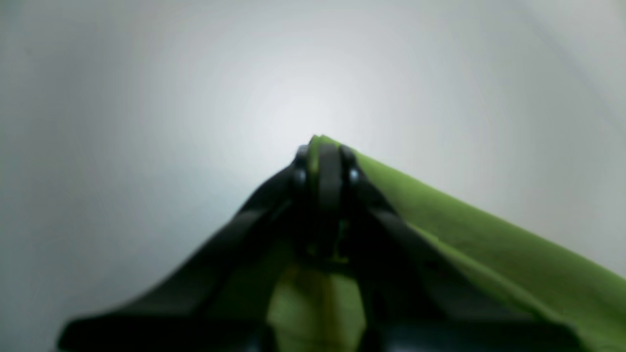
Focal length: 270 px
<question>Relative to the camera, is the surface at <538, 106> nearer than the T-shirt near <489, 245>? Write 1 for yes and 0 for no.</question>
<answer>0</answer>
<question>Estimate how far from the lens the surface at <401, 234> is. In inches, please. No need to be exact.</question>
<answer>I'd say 3 inches.</answer>
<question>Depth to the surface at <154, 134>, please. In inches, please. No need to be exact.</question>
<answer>I'd say 6 inches.</answer>
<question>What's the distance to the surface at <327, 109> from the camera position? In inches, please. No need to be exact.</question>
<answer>The depth is 7 inches.</answer>
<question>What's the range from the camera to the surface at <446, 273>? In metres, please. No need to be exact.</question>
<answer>It's 0.06 metres away.</answer>
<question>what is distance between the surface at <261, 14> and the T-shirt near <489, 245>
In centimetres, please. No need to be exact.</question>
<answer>About 21 centimetres apart.</answer>
